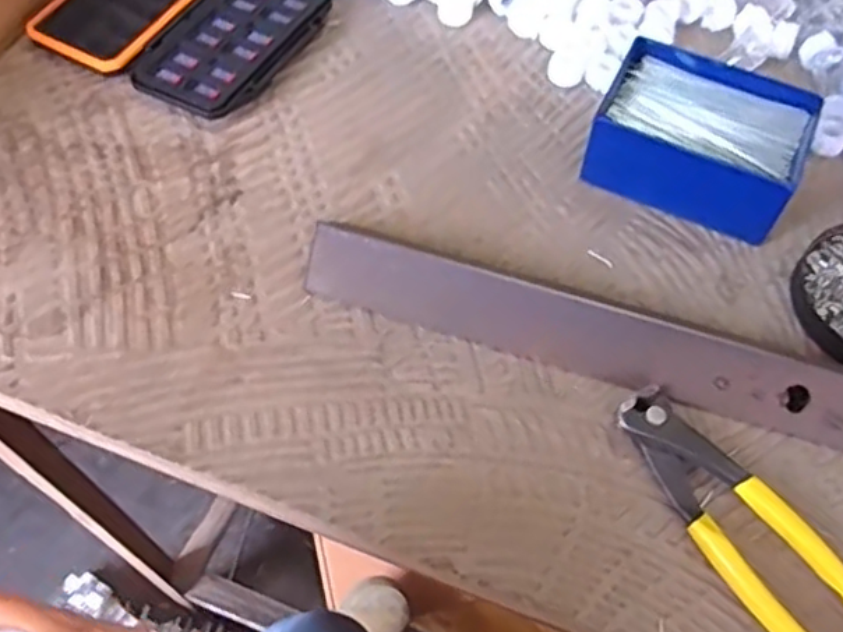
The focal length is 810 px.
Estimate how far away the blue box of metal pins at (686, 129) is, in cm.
45.5
